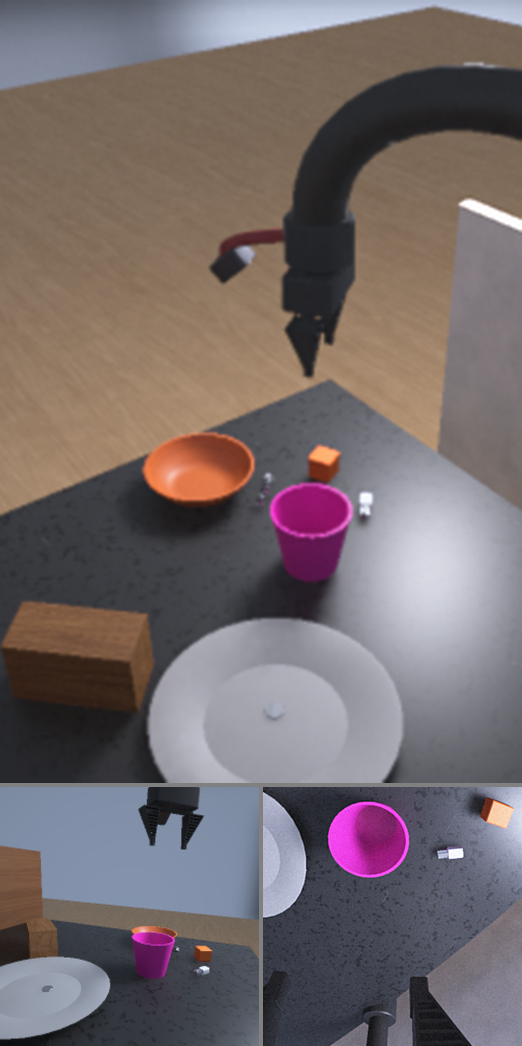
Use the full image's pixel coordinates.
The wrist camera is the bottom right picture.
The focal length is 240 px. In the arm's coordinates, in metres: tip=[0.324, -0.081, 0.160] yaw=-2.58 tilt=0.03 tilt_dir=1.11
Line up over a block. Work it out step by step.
Block: at (496, 813)
Where the gripper would land: (386, 827)
Error right in the image ≈ 0.139 m
Error up in the image ≈ 0.040 m
Image right, in the arm's axes = (cos(yaw), sin(yaw)) = (cos(-2.58), sin(-2.58)) = (-0.846, -0.533)
Image up, in the arm's axes = (-sin(yaw), cos(yaw)) = (0.533, -0.846)
Move = error right × image right + error up × image up = 0.139 × (-0.846, -0.533) + 0.040 × (0.533, -0.846) = (-0.096, -0.108) m
Goal = tip + move = (0.324, -0.081) + (-0.096, -0.108) = (0.228, -0.189) m
Length of the move = √((-0.096)² + (-0.108)²) = 0.144 m
Lined up to begin with (within 0.02 m)? 0.144 ≥ 0.02, so no
